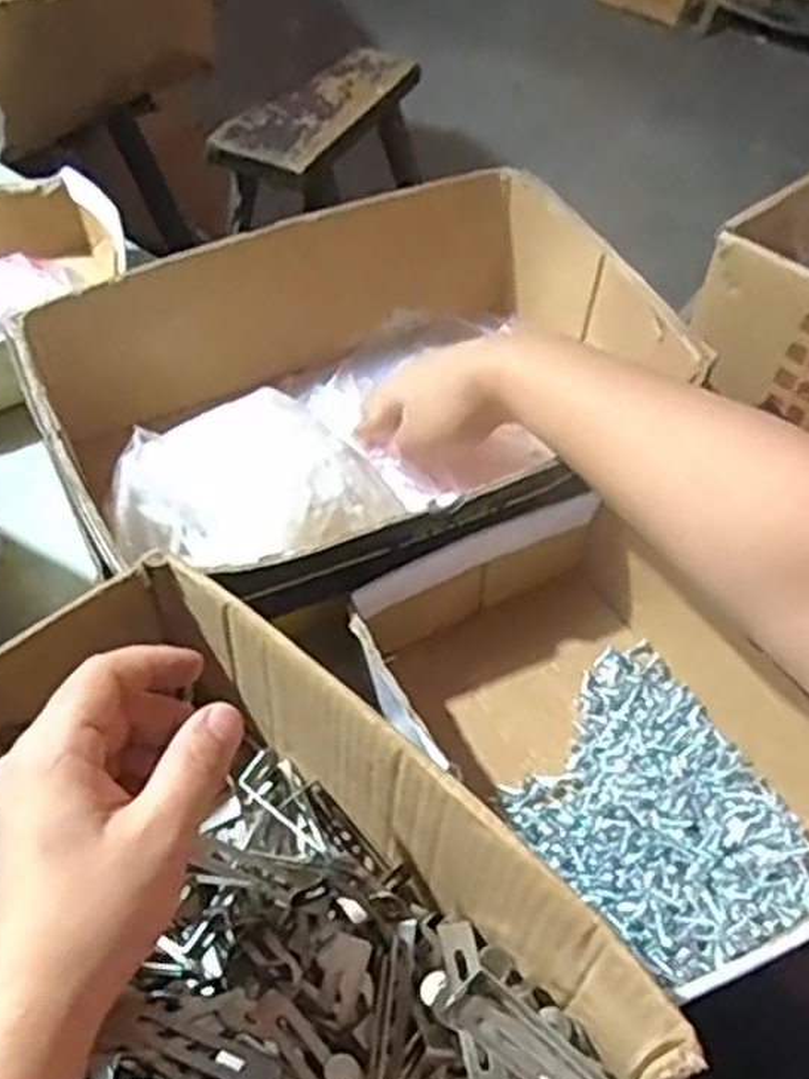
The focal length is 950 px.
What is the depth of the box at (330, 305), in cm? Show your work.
Endpoints: (45, 447), (624, 260)
Physical size ~ 37.3 cm
Size in pixels = sqrt((624 - 45)**2 + (447 - 260)**2) = 608 px
Distance from the camera = focal length * physical size / size in pixels = 950 * 37.3 / 608 = 58.3 cm
